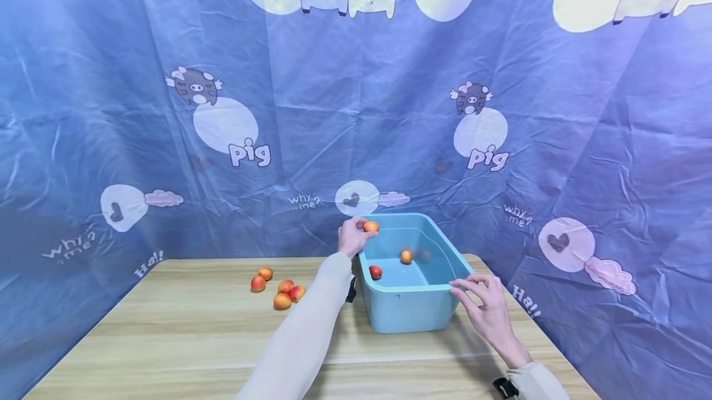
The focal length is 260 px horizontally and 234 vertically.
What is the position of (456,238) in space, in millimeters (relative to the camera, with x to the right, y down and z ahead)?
(341, 135, 831)

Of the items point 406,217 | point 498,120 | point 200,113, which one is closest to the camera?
point 200,113

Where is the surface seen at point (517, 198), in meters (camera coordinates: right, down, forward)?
(0.442, -0.007, 0.682)

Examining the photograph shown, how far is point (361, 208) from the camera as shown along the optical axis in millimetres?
747

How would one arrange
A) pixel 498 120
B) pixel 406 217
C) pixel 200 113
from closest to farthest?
pixel 200 113 < pixel 498 120 < pixel 406 217

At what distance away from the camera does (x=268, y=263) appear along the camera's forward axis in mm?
757

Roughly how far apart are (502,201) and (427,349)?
0.469 metres

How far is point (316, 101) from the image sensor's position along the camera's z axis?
1.899 feet

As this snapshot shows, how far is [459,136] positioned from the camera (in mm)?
652

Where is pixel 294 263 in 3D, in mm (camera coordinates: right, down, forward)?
(-170, 214, 783)

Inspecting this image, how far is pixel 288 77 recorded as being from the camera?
0.547 m

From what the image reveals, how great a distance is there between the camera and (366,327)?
0.587 meters

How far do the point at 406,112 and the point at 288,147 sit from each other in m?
0.298

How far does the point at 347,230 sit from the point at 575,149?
53.0 cm

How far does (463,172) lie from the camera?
2.364 ft

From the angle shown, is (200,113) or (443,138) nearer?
(200,113)

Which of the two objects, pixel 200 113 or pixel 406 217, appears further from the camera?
pixel 406 217

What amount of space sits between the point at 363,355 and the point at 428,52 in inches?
27.97

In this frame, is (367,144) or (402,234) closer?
(367,144)

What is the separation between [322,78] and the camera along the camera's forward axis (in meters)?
0.563

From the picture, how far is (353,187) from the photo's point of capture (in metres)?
0.711

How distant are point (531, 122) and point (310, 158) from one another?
541mm

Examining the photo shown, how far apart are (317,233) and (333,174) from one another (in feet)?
0.721
